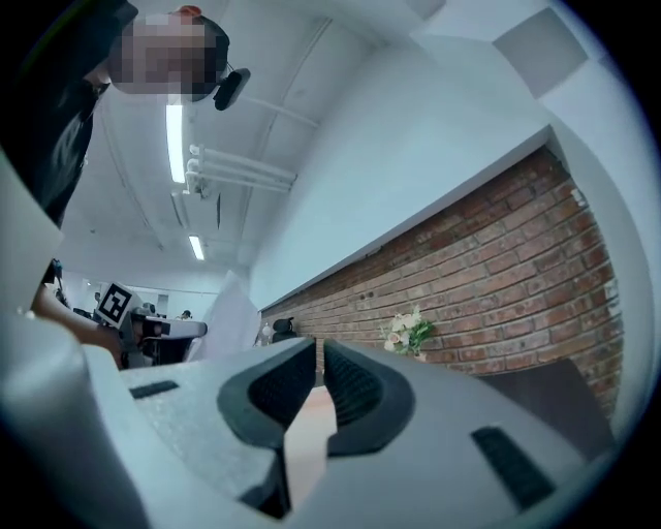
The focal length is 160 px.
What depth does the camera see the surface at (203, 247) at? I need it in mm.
3169 mm
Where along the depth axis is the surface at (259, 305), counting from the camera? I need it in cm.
298.7 cm
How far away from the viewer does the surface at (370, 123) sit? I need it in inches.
31.3 in
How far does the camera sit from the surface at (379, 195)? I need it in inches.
28.6 in
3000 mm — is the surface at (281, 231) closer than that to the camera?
yes
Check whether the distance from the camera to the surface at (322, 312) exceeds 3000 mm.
no
